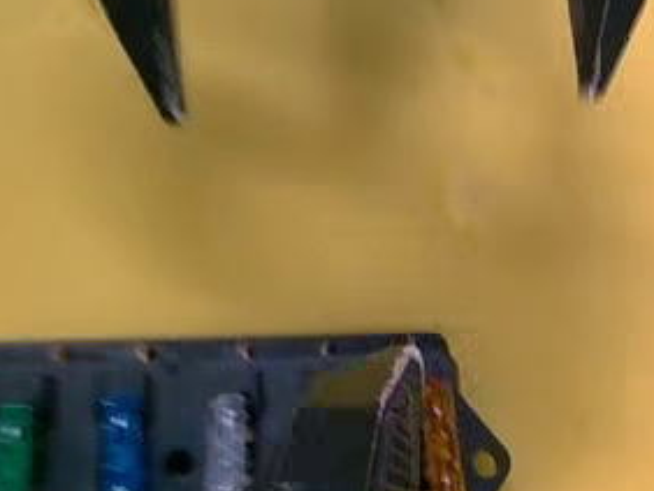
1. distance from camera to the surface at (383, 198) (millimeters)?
188 millimeters
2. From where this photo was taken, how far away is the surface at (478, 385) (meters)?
0.169 meters
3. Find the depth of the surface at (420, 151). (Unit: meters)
0.192 meters
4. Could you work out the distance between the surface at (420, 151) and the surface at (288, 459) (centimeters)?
12.8 centimeters
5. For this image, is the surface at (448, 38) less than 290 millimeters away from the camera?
yes
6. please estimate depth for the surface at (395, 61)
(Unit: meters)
0.199 meters
